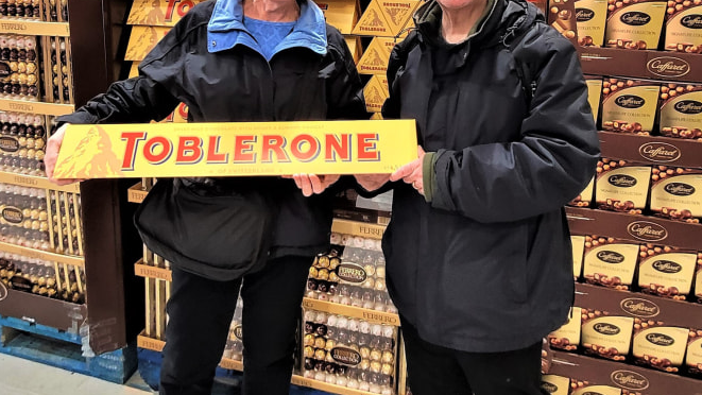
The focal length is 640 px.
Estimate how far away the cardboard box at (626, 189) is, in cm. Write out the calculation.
Edges: (595, 186), (649, 186)
True span ≈ 19.6 cm
Span in the image = 649 − 595 = 54 px
Depth = focal length × true span ÷ span in the image = 640 × 19.6 ÷ 54 = 232.3 cm
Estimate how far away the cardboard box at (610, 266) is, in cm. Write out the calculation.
Edges: (582, 257), (636, 267)
True span ≈ 20.2 cm
Span in the image = √((636 − 582)² + (267 − 257)²) = 55 px
Depth = focal length × true span ÷ span in the image = 640 × 20.2 ÷ 55 = 235.1 cm
